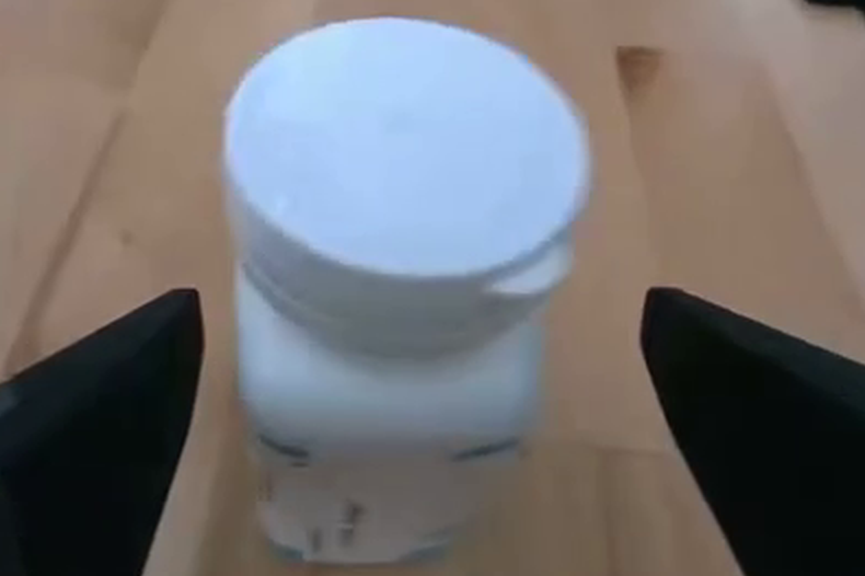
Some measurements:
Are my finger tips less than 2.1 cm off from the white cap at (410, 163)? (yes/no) No
